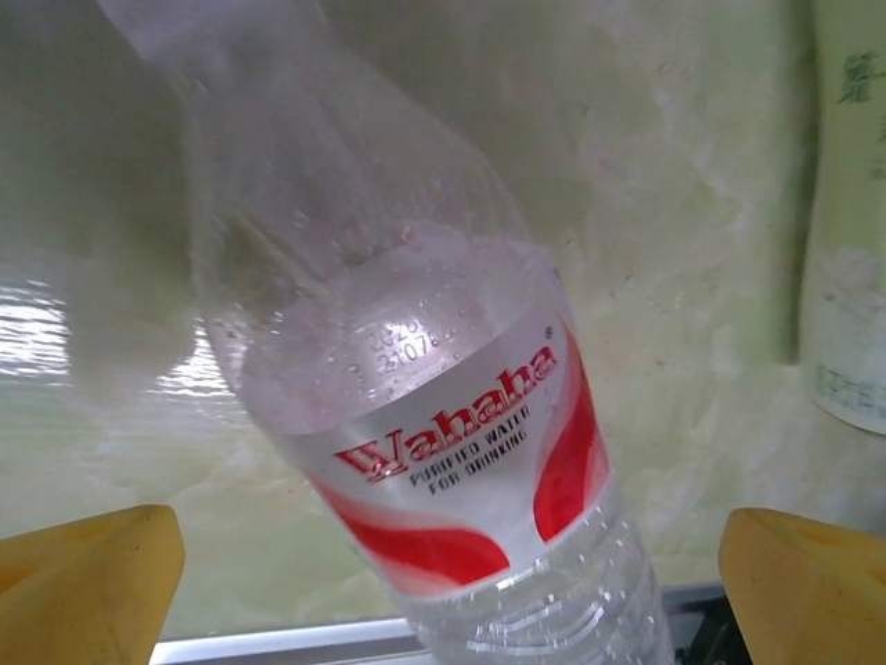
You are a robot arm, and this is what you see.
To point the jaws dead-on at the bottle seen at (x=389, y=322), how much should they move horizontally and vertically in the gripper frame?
Move 1.0 centimeters to the left and 3.1 centimeters up.
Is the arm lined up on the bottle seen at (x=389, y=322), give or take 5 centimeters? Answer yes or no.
yes
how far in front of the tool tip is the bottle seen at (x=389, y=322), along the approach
0.8 centimeters more.
